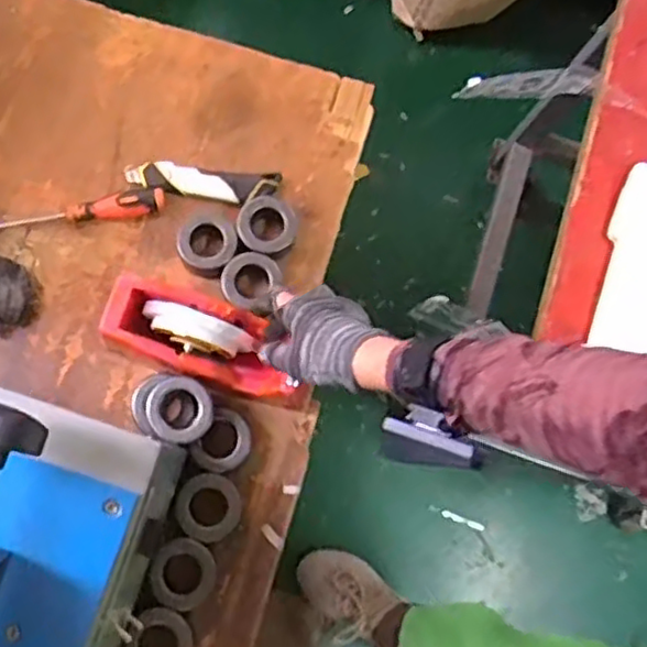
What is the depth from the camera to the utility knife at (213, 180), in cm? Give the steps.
Opposite edges: (124, 174), (275, 191)
Actual size across the view ≈ 16.4 cm
Apparent size = √((275 - 124)² + (191 - 174)²) = 152 px
Focal length ≈ 730 px
Distance = focal length × actual size / apparent size = 730 × 16.4 / 152 = 78.8 cm
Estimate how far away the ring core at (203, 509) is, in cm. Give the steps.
Opposite edges: (207, 472), (207, 544)
Actual size across the view ≈ 6.9 cm
Apparent size = 544 - 472 = 72 px
Distance = focal length × actual size / apparent size = 730 × 6.9 / 72 = 70.0 cm
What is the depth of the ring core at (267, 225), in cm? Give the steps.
Opposite edges: (235, 225), (298, 225)
Actual size across the view ≈ 6.5 cm
Apparent size = 298 - 235 = 63 px
Distance = focal length × actual size / apparent size = 730 × 6.5 / 63 = 75.3 cm
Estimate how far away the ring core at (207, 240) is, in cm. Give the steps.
Opposite edges: (208, 211), (207, 278)
Actual size across the view ≈ 7.0 cm
Apparent size = √((208 - 207)² + (278 - 211)²) = 67 px
Distance = focal length × actual size / apparent size = 730 × 7.0 / 67 = 76.3 cm
